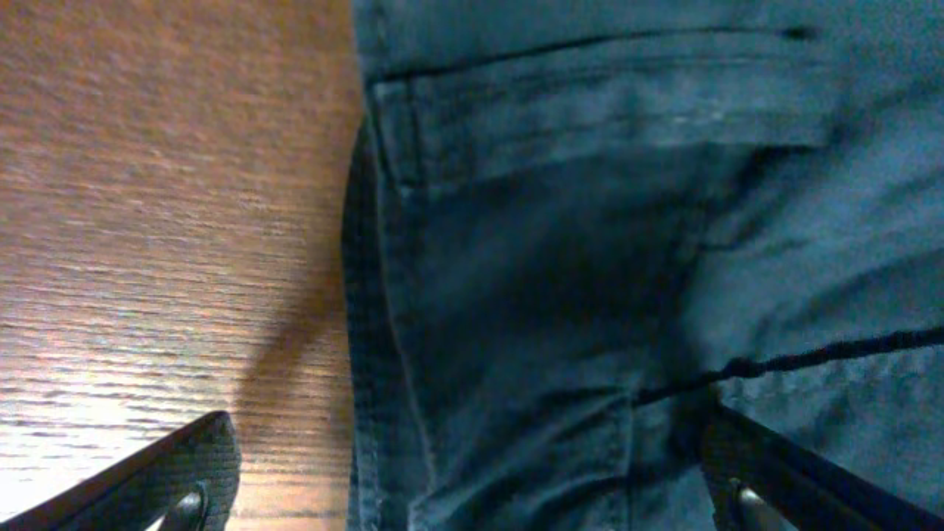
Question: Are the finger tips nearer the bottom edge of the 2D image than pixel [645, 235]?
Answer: yes

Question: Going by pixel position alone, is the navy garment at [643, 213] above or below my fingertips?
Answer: above

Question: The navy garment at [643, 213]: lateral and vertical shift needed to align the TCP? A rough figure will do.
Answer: 0.04 m to the right and 0.04 m up

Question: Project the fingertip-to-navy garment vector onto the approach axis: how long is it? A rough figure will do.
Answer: 0.03 m

